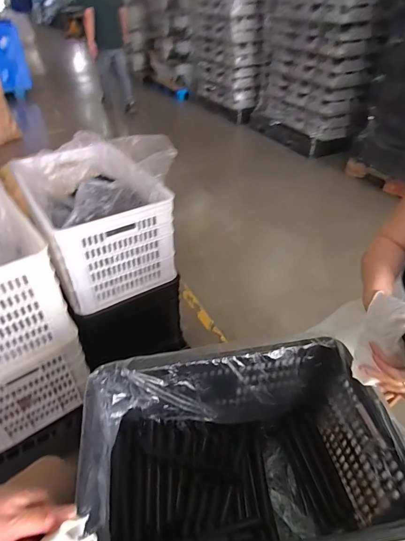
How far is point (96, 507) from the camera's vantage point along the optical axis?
0.483 metres

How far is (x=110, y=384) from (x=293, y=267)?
1467 mm

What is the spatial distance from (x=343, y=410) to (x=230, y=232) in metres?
1.742

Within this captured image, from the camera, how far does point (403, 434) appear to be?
56.6cm

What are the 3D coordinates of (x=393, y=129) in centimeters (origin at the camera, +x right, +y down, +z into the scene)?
(129.0, -94.0, 235.3)

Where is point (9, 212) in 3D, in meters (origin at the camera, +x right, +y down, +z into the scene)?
(-0.608, -0.178, 1.047)

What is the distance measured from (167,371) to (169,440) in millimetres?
192

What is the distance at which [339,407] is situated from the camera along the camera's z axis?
2.345 feet

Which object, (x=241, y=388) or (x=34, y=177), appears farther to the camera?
(x=34, y=177)

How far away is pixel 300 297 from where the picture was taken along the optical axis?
1724mm

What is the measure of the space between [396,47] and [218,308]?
6.868 feet

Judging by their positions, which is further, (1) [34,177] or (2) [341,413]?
(1) [34,177]

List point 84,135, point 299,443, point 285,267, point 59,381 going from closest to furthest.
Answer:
1. point 299,443
2. point 59,381
3. point 84,135
4. point 285,267

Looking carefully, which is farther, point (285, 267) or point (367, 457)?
point (285, 267)

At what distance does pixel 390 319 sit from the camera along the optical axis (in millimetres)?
534

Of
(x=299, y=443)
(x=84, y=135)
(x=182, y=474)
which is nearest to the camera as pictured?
(x=182, y=474)

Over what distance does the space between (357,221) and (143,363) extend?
196.8 cm

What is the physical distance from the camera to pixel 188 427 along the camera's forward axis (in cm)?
77.9

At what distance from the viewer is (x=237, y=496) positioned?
73.5 cm

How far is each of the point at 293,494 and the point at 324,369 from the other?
294mm

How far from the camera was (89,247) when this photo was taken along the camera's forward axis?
0.900 m

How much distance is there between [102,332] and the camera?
3.457ft

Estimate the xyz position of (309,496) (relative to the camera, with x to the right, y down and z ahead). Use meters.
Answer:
(0.246, 0.522, 0.749)
